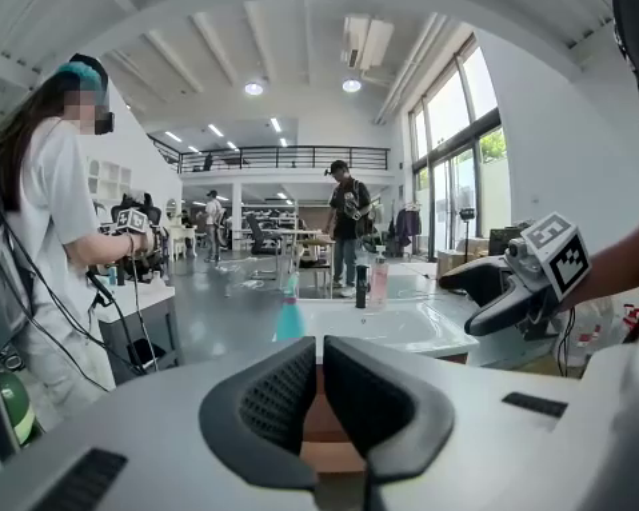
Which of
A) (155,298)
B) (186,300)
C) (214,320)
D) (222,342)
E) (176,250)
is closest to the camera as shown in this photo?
(155,298)

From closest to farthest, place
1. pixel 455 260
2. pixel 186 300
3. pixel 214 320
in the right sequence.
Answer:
pixel 214 320
pixel 186 300
pixel 455 260

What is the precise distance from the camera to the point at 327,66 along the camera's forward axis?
4708 millimetres

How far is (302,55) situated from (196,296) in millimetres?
7036

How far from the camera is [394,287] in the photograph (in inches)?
117.30

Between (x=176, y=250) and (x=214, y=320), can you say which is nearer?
(x=214, y=320)

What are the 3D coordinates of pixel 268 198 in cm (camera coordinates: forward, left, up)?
(735.8, 194.6, 218.2)

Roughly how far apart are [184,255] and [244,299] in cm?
413.2

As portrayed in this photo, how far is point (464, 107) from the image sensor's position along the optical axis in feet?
10.124

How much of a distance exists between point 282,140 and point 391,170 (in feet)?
13.928

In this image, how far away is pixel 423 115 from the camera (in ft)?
15.302

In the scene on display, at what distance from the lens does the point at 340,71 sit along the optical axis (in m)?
4.899

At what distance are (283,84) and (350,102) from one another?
2527mm

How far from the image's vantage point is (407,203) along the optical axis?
568.2 cm

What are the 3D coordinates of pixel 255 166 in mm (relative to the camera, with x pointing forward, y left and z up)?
(6919, 2418, 3334)

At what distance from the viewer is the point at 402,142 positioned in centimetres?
568.9

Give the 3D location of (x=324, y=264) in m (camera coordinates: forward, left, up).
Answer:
(2.297, -0.061, -0.108)

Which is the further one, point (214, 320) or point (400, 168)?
point (400, 168)

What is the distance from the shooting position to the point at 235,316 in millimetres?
2006

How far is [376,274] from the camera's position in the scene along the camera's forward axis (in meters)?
0.850

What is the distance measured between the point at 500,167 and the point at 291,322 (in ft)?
13.847

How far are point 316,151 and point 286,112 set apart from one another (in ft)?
5.993
